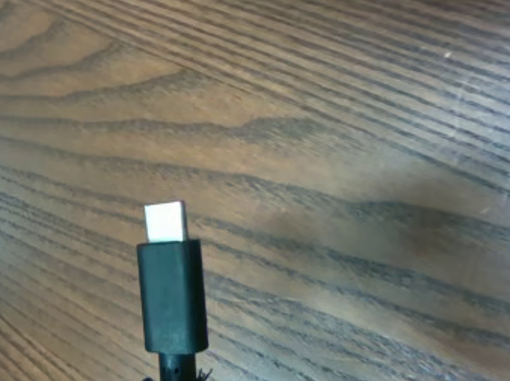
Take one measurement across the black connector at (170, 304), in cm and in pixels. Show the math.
True span ≈ 1.2 cm
Edge pixels: (141, 307), (205, 302)
Span in pixels = √((205 − 141)² + (307 − 302)²) = 64 px
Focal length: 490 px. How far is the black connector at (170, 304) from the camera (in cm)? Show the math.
Depth = focal length × true span / span in pixels = 490 × 1.2 / 64 = 9.2 cm
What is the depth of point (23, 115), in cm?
20.0
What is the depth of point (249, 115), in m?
0.15
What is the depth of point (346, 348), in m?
0.14
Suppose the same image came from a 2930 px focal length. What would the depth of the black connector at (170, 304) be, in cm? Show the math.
Depth = focal length × true span / span in pixels = 2930 × 1.2 / 64 = 54.9 cm
